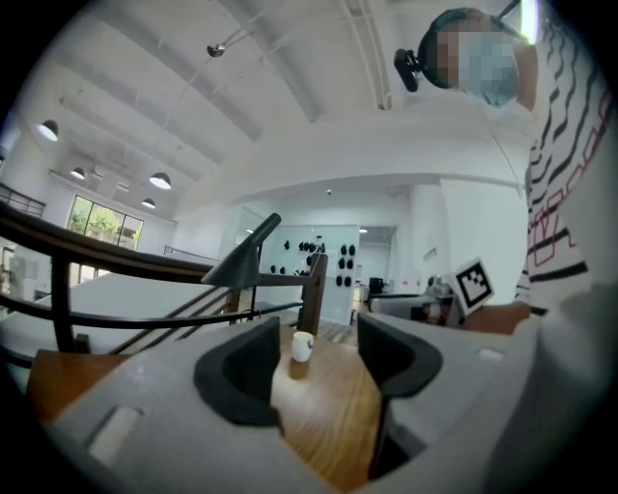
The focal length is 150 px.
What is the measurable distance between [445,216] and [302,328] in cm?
177.8

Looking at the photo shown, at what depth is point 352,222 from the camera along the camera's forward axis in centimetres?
352.5

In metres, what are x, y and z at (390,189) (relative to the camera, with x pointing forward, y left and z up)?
(3.137, -1.801, 1.343)

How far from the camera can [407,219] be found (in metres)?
3.021

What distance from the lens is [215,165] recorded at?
3.305 meters

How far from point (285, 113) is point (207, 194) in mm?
2742

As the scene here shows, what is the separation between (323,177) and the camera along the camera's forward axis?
5.554 feet

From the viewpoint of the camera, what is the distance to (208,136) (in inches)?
99.66

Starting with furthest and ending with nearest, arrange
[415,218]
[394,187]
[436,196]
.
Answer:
[394,187]
[415,218]
[436,196]

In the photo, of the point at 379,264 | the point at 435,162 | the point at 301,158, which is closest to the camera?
the point at 435,162

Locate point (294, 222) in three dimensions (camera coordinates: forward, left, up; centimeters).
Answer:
(419.5, 58.2, 68.2)

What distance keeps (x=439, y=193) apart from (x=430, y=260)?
2.705 ft

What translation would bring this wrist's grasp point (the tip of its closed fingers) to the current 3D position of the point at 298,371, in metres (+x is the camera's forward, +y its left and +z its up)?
(0.304, 0.064, -0.388)

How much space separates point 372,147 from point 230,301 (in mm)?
2950

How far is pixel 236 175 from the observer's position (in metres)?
2.712

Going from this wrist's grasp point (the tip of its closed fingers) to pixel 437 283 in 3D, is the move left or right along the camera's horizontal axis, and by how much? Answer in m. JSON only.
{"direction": "right", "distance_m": 0.198}

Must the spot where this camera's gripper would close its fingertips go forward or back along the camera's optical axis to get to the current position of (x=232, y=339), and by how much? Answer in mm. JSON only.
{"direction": "back", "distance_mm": 50}

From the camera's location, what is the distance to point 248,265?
1.233ft

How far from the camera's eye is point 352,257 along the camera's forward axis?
11.264 ft

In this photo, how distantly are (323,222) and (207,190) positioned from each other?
10.773 ft

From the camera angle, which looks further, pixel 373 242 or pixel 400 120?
pixel 373 242

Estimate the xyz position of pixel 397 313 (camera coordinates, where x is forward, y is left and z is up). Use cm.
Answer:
(18.6, -12.0, -9.9)

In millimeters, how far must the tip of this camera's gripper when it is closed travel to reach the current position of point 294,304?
1139

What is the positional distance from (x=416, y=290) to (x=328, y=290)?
2.011 meters

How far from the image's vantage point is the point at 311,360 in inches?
19.51

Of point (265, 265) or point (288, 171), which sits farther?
point (265, 265)

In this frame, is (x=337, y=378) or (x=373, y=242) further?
(x=373, y=242)
